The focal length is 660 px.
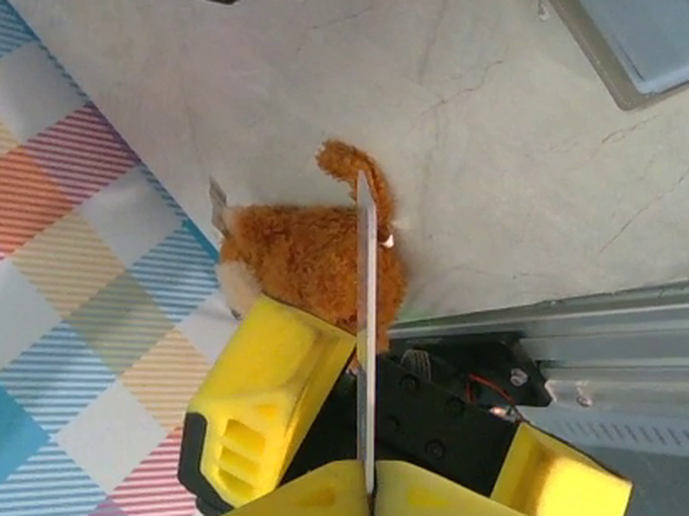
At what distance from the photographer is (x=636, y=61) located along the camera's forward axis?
0.28 m

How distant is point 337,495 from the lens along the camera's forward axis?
0.08m

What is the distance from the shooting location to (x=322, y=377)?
146mm

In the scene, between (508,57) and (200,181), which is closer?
(508,57)

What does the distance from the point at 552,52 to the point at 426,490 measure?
0.28 meters

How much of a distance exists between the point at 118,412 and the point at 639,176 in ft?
1.97

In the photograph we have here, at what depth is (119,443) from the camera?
0.72m

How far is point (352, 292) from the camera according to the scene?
46.0 centimetres

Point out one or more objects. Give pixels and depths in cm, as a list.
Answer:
- toy (309,255): 47.0 cm

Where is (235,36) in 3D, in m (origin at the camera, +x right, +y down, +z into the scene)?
(-0.078, -0.159, 0.469)

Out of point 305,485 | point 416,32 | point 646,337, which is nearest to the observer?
point 305,485

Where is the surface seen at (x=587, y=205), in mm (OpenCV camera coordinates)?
(135, -29, 360)

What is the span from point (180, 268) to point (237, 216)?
289 millimetres

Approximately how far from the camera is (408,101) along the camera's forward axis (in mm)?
399

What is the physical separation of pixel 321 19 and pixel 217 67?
13.6cm

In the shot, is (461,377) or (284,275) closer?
(284,275)

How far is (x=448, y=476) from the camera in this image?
0.644ft

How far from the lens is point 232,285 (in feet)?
1.78
